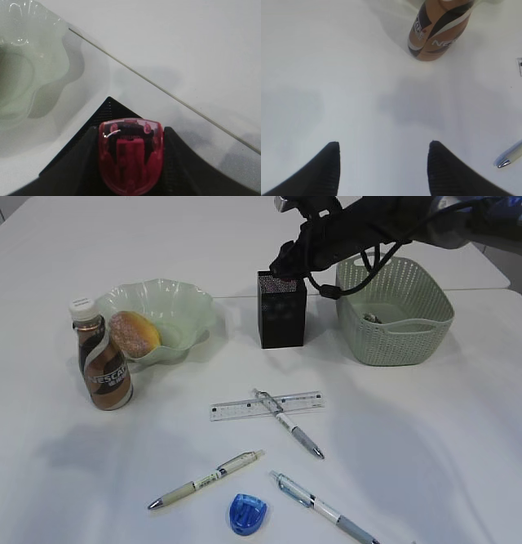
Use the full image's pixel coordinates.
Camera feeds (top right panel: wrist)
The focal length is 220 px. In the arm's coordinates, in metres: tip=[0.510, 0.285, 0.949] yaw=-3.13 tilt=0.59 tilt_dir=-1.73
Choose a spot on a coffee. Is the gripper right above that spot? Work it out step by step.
Coffee: pixel (438, 31)
Where the gripper would land: (367, 150)
Error right in the image ≈ 0.073 m
Error up in the image ≈ 0.131 m
Image right, in the arm's axes = (cos(yaw), sin(yaw)) = (cos(-3.13), sin(-3.13)) = (-1.000, -0.012)
Image up, in the arm's axes = (-sin(yaw), cos(yaw)) = (0.012, -1.000)
Move = error right * image right + error up * image up = 0.073 * (-1.000, -0.012) + 0.131 * (0.012, -1.000) = (-0.071, -0.132) m
Goal = tip + move = (0.510, 0.285) + (-0.071, -0.132) = (0.439, 0.153) m
Distance to move = sqrt((-0.071)^2 + (-0.132)^2) = 0.150 m
Lined up (within 0.02 m)? 0.150 >= 0.02, so no
